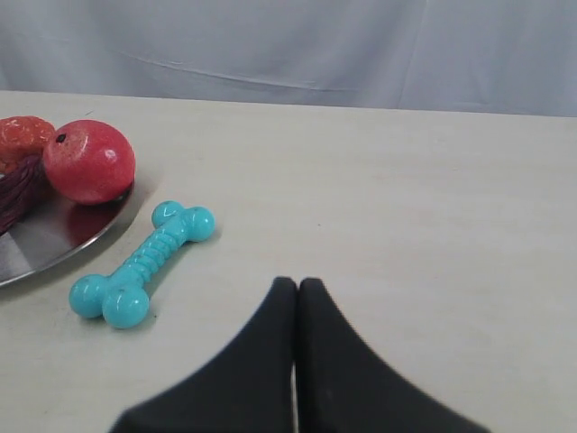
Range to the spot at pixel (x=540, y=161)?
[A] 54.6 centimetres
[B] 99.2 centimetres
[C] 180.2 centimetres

[A] 54.6 centimetres

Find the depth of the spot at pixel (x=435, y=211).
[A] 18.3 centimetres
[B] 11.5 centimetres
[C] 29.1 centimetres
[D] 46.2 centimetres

[D] 46.2 centimetres

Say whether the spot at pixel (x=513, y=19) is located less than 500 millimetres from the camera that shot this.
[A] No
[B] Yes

[A] No

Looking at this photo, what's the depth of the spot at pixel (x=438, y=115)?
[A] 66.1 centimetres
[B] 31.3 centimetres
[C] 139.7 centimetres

[A] 66.1 centimetres

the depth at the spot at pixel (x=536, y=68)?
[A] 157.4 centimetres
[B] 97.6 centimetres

[B] 97.6 centimetres

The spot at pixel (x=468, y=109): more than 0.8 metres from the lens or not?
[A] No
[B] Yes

[B] Yes

